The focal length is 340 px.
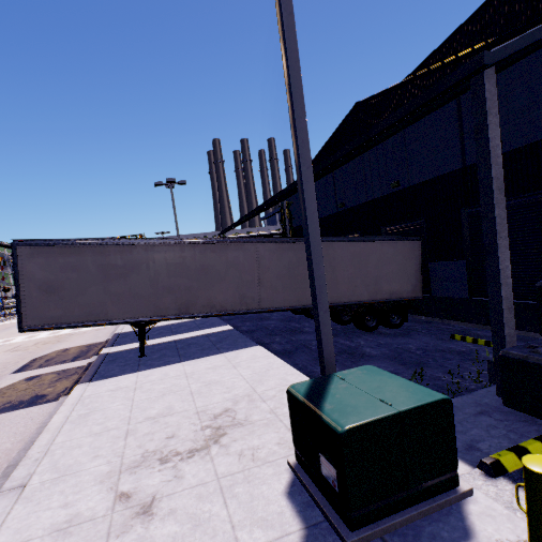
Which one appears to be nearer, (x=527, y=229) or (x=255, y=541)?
(x=255, y=541)

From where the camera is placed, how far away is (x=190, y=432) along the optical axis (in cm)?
566

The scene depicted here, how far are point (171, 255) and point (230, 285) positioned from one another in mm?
2317

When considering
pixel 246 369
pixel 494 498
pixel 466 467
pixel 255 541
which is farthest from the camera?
pixel 246 369

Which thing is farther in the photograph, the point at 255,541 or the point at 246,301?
the point at 246,301

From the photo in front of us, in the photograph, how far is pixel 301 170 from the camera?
15.5 feet

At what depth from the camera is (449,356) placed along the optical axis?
10.2 metres

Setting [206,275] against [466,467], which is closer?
[466,467]

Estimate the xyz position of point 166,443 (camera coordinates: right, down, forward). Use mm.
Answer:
(-1670, 2779, 5365)

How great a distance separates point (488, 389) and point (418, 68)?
46.5ft

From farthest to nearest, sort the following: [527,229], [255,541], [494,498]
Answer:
[527,229] → [494,498] → [255,541]

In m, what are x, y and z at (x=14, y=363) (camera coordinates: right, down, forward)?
(-11.11, 4.05, 14.72)

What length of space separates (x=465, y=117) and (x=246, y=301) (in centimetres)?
1042

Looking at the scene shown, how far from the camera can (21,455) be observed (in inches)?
237

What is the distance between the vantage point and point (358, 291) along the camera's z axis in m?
14.2

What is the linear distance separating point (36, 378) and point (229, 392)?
8.45m

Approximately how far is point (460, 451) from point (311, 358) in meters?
6.57

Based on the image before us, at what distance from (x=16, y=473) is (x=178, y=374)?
14.1ft

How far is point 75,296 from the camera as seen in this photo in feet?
35.9

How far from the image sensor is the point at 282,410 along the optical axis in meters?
6.03

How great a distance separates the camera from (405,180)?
15.9 metres

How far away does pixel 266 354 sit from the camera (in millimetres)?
9978

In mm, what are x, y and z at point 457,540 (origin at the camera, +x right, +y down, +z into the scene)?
(1667, 2404, 2934)
